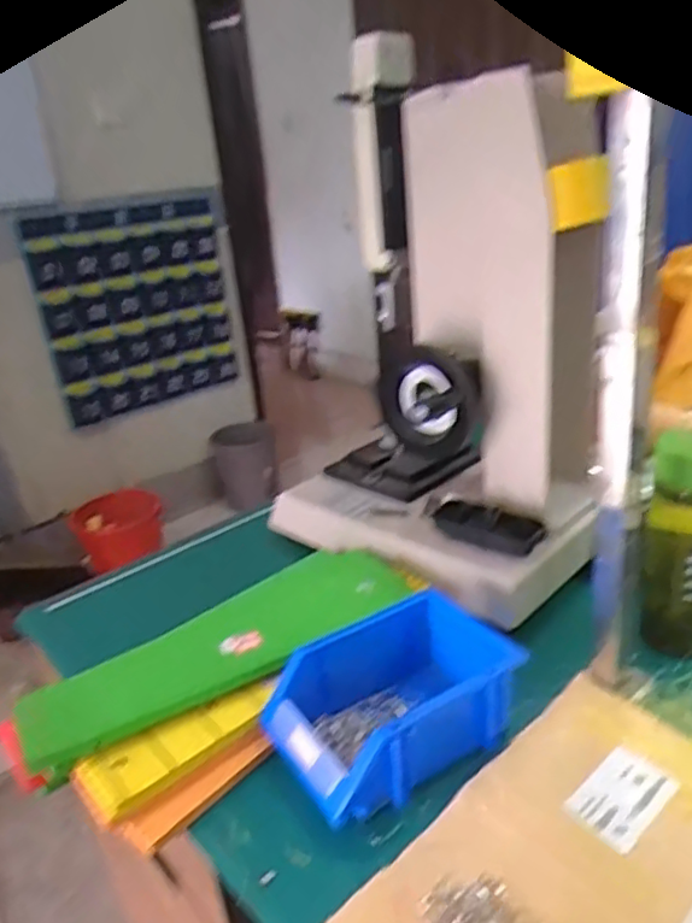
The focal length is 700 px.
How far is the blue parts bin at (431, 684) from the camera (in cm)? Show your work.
Opposite edges: (301, 786), (523, 646)
Physical span ~ 21.0 cm
Span in the image = sqrt((523 - 301)**2 + (786 - 646)**2) = 262 px
Depth = focal length * physical span / span in the image = 700 * 21.0 / 262 = 56.1 cm
